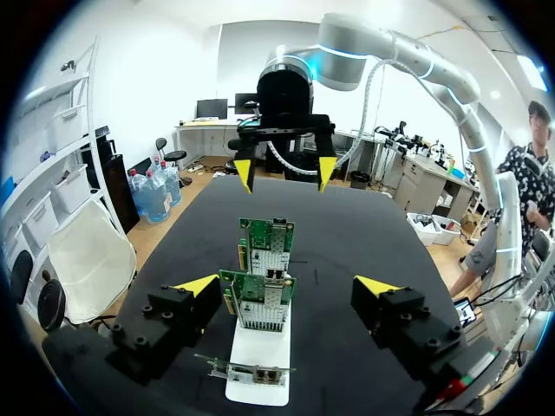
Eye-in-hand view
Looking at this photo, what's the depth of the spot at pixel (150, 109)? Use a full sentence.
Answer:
The scene depth at the spot at pixel (150, 109) is 1.55 meters.
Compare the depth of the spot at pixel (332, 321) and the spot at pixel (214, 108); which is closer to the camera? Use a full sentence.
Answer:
Measured from the camera, the closer of the spot at pixel (332, 321) and the spot at pixel (214, 108) is the spot at pixel (332, 321).
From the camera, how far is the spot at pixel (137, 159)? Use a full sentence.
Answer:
The distance between the lens and the spot at pixel (137, 159) is 1.61 meters.
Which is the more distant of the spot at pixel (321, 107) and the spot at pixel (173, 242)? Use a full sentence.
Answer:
Measured from the camera, the farther of the spot at pixel (321, 107) and the spot at pixel (173, 242) is the spot at pixel (321, 107).
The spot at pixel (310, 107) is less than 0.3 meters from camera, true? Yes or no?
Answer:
Yes
